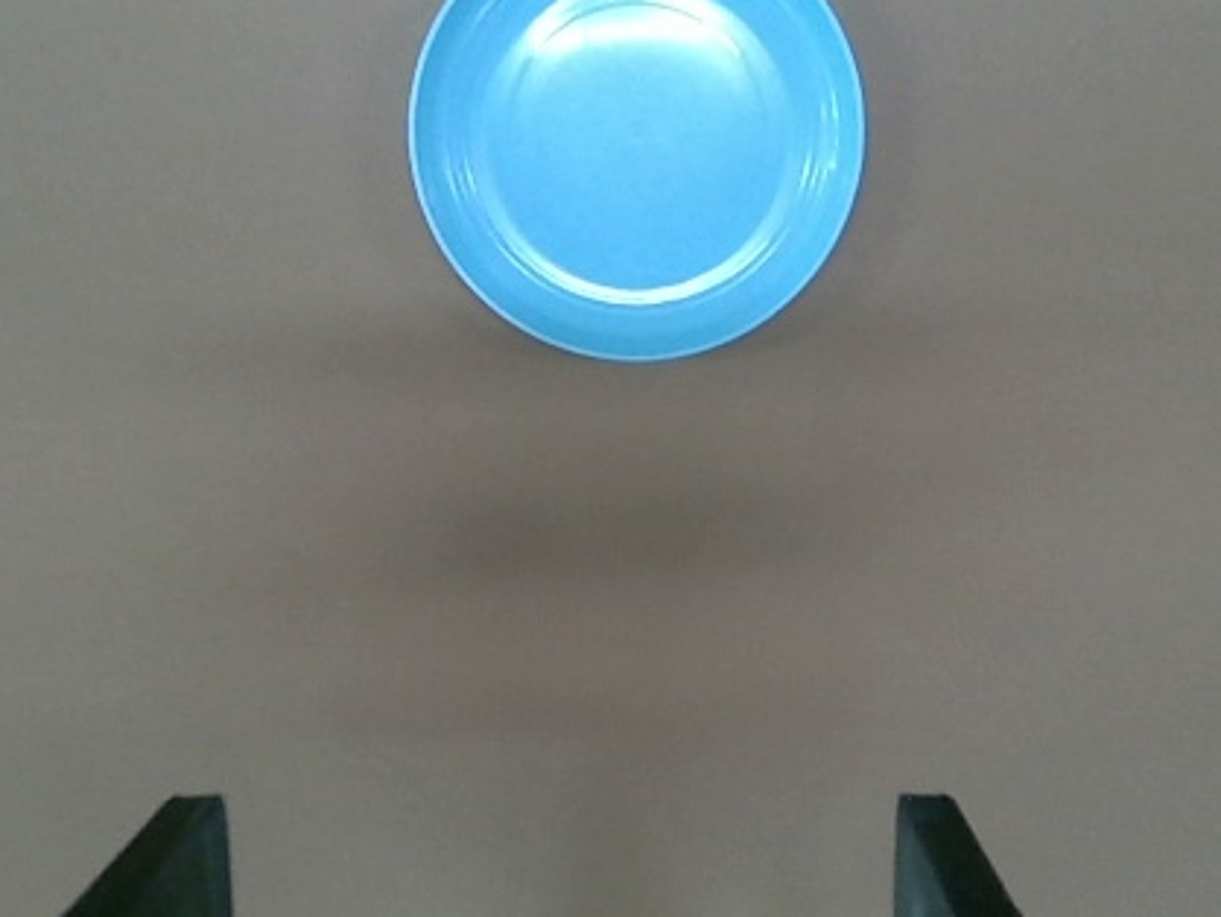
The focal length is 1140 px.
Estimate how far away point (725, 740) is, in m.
0.593
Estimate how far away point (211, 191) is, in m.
0.515
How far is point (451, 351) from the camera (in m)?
0.537
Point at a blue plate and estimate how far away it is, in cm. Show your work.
Position in the image: (638, 103)
Endpoints: (410, 128), (863, 128)
Span in pixels = 863 - 410 = 453 px
Physical span ~ 19.7 cm
Depth = focal length * physical span / span in pixels = 1140 * 19.7 / 453 = 49.6 cm
